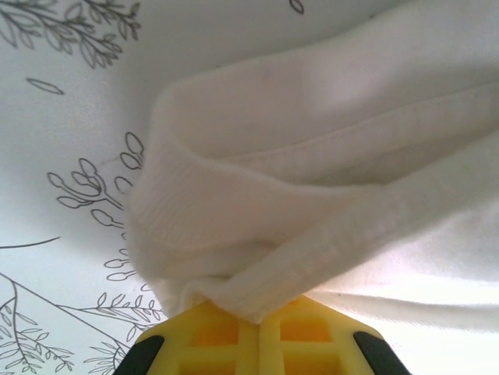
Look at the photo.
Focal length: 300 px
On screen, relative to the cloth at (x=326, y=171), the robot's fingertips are lower.
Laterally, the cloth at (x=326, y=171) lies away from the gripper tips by 0.6 in to the right.
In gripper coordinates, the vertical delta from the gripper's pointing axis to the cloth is 1.8 in up.
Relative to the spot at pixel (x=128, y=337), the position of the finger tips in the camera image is higher.
